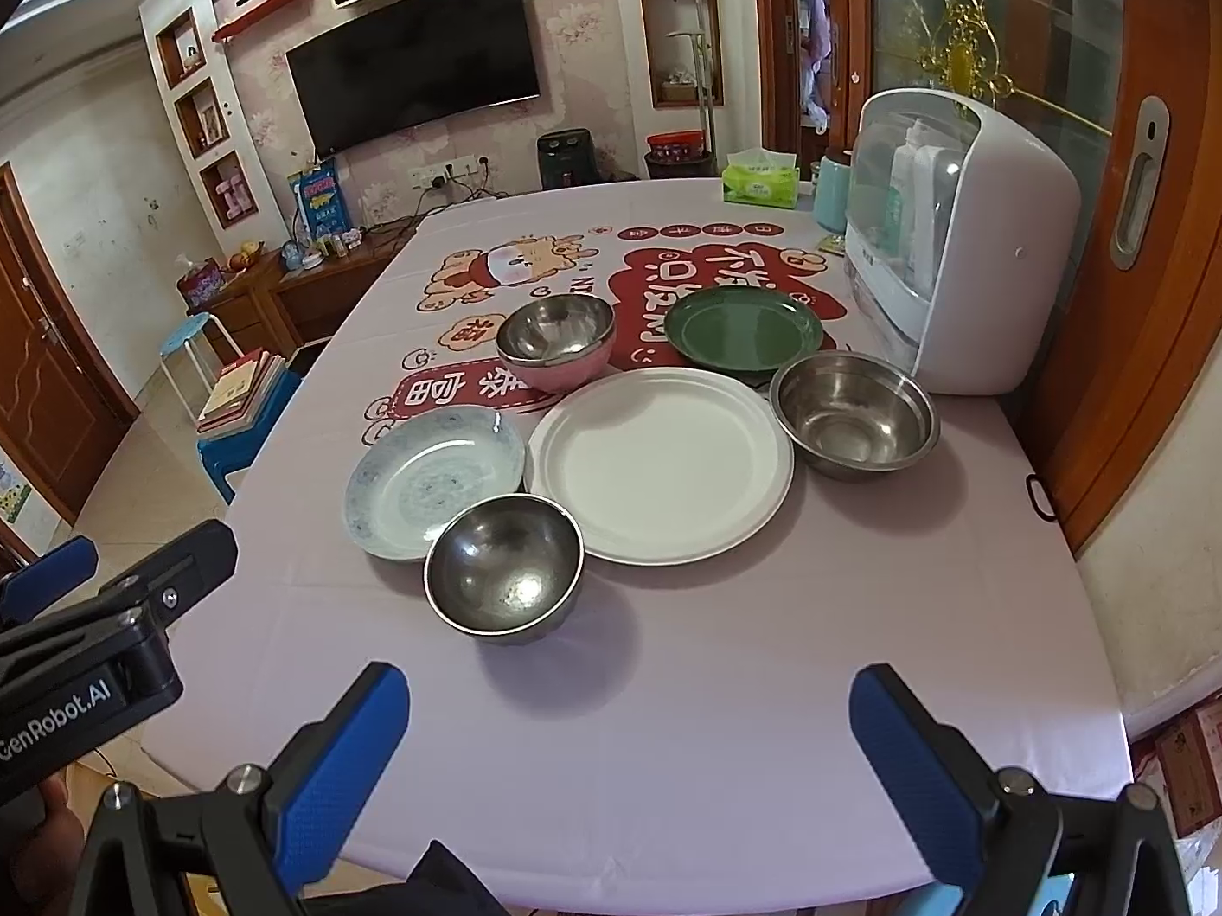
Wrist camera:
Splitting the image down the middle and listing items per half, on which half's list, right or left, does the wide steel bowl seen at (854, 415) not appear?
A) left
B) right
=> A
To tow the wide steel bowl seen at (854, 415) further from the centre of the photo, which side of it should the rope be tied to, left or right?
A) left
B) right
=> B
